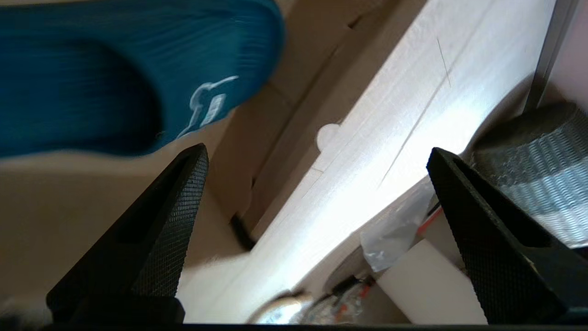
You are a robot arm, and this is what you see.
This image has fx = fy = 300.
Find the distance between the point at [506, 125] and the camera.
~78.4cm
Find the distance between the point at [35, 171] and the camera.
~25.3cm
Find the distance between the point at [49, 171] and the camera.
~25.9cm
